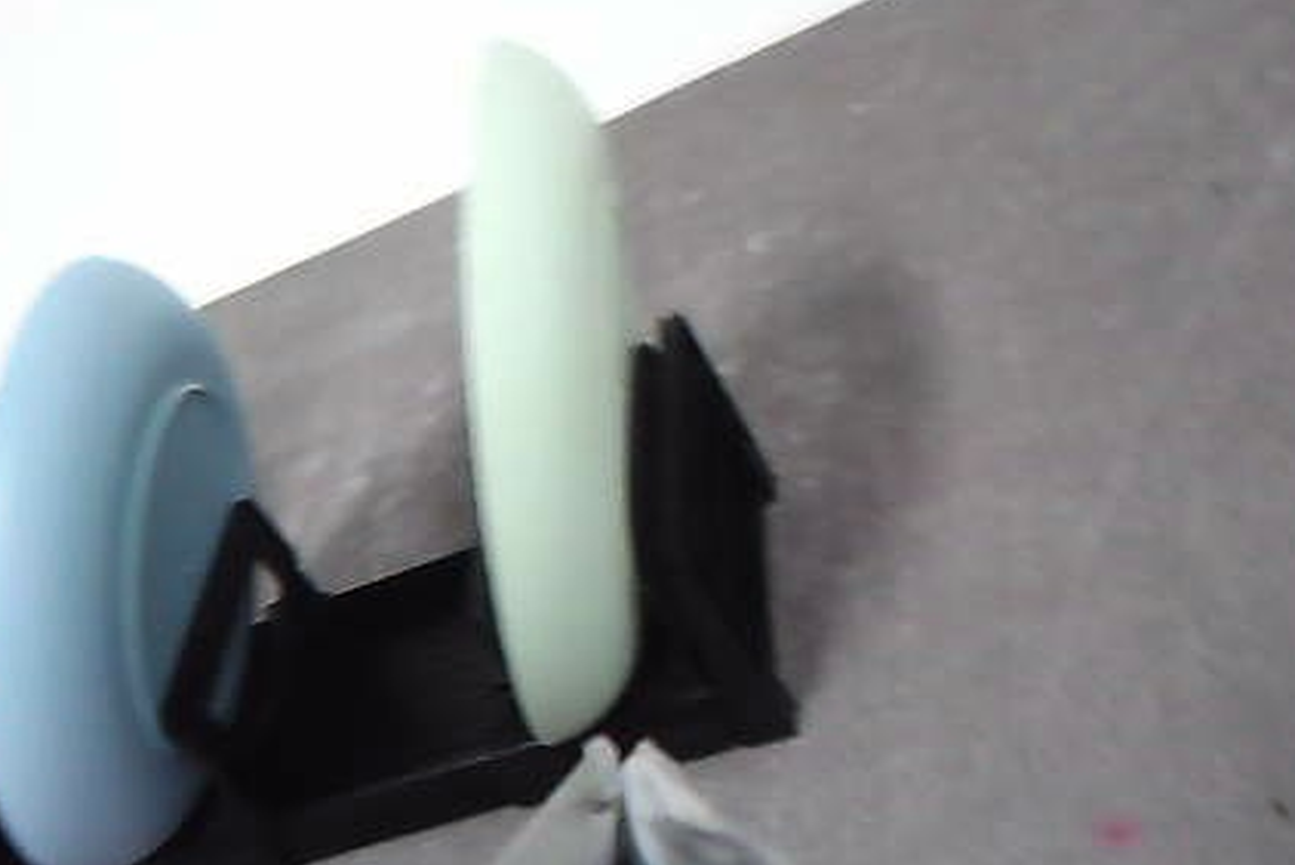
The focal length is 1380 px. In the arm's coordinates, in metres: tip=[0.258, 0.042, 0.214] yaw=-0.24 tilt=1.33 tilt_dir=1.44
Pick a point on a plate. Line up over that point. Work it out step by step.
Plate: pixel (112, 466)
Going straight down, the gripper lands: below the picture
Error right in the picture ≈ -0.175 m
Error up in the picture ≈ 0.225 m
Picture right, in the arm's axes = (cos(yaw), sin(yaw)) = (cos(-0.24), sin(-0.24)) = (0.971, -0.238)
Picture up, in the arm's axes = (-sin(yaw), cos(yaw)) = (0.238, 0.971)
Move = error right × picture right + error up × picture up = -0.175 × (0.971, -0.238) + 0.225 × (0.238, 0.971) = (-0.116, 0.260) m
New position = tip + move = (0.258, 0.042) + (-0.116, 0.260) = (0.142, 0.302) m
Distance to move = √((-0.116)² + 0.260²) = 0.285 m
Lined up before moving (within 0.02 m)? 0.285 ≥ 0.02, so no
